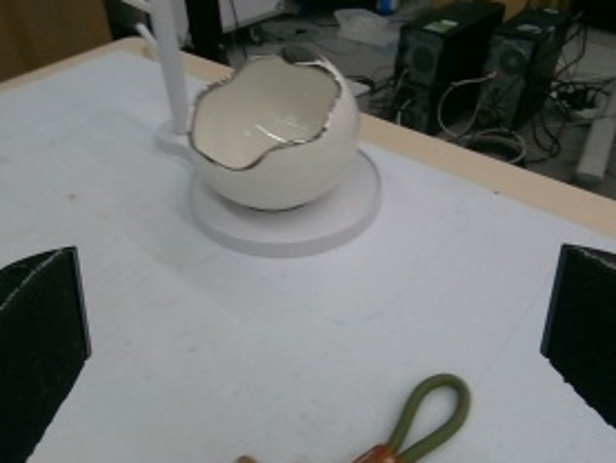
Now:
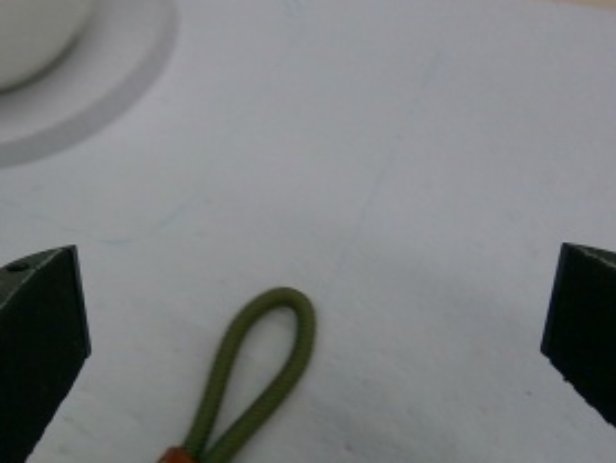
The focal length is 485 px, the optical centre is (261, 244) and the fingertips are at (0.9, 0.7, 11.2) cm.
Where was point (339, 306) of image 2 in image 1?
[486, 393]
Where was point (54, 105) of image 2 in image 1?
[301, 229]
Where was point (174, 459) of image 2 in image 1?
[382, 450]
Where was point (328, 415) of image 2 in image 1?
[474, 456]
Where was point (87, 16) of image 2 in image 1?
[332, 185]
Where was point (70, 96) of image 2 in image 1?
[312, 227]
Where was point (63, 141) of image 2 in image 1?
[302, 251]
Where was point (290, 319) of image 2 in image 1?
[453, 395]
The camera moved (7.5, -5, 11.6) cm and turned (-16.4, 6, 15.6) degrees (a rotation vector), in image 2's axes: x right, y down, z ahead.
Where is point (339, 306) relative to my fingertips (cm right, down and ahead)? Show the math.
In image 1: (486, 393)
Lens distortion: small
Corrected for the turn = (486, 393) rotated by (16.4, -6, -15.6) degrees = (433, 194)
Shift in y = 194 − 306 = -112 px
Pixels from centre = 194 − 244 = -50 px
Depth = (focal length × move down − pixels from centre × move ahead) ÷ shift = (485 × (-5) − (-50) × 11.6) ÷ (-112) = (-2425 − (-580)) ÷ (-112) = -1845 ÷ (-112) = 16.5 cm
Right of the camera = (x − centre x) × depth ÷ focal length = (339 − 261) × 16.5 ÷ 485 = 2.7 cm
Down from the camera = (y − centre y) × depth ÷ focal length = (306 − 244) × 16.5 ÷ 485 = 2.1 cm
From the fingertips = (right, down, depth) − fingertips = (2.7, 2.1, 16.5) − (0.9, 0.7, 11.2) = (1.8, 1.4, 5.3) cm
If I closed now, would that point be between the fingertips? no
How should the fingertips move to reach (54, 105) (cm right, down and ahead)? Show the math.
In image 1: (301, 229)
Lens distortion: small
Corrected for the turn = (301, 229) rotated by (16.4, -6, -15.6) degrees = (226, 83)
Shift in x = 226 − 54 = 172 px
Pixels from centre = 226 − 261 = -35 px
Depth = (focal length × move right − pixels from centre × move ahead) ÷ shift = (485 × 7.5 − (-35) × 11.6) ÷ 172 = (3637.5 − (-406)) ÷ 172 = 4043.5 ÷ 172 = 23.5 cm
Right of the camera = (x − centre x) × depth ÷ focal length = (54 − 261) × 23.5 ÷ 485 = -10.0 cm
Down from the camera = (y − centre y) × depth ÷ focal length = (105 − 244) × 23.5 ÷ 485 = -6.7 cm
From the fingertips = (right, down, depth) − fingertips = (-10.0, -6.7, 23.5) − (0.9, 0.7, 11.2) = (-10.9, -7.4, 12.3) cm
If I closed now, would that point be between the fingertips? no
